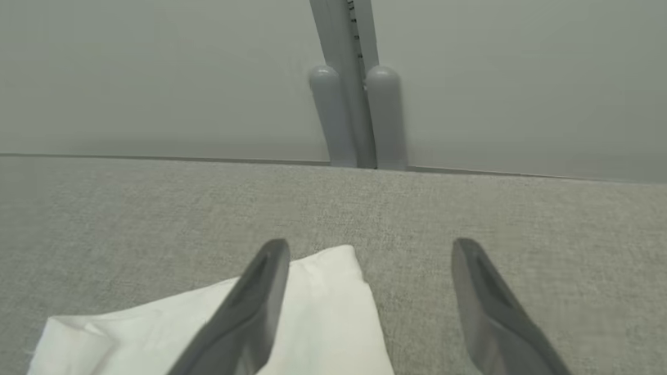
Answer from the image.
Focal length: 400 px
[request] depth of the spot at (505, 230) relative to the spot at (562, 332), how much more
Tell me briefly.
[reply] The spot at (505, 230) is farther by 42 millimetres.
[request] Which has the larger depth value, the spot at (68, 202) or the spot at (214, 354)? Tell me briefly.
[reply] The farther one is the spot at (68, 202).
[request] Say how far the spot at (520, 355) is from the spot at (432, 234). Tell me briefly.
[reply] It's about 111 millimetres.
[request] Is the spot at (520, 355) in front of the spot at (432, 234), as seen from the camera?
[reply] yes
